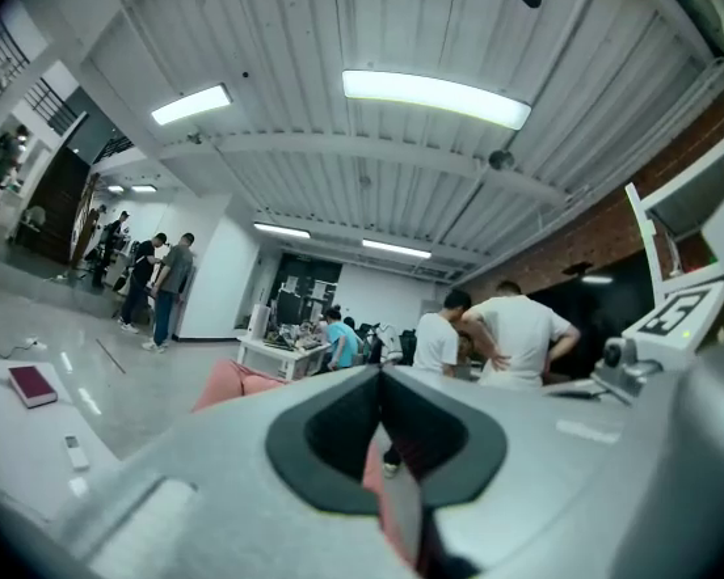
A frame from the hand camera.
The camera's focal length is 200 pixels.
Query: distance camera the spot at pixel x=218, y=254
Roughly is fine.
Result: It's about 328 cm away.
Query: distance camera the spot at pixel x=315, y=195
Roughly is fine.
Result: It's about 303 cm away.
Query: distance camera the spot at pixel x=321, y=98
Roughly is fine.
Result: It's about 134 cm away.
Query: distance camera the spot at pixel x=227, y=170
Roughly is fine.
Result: It's about 244 cm away.
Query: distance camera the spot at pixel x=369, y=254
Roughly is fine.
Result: It's about 448 cm away.
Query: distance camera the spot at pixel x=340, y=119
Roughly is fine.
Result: It's about 155 cm away.
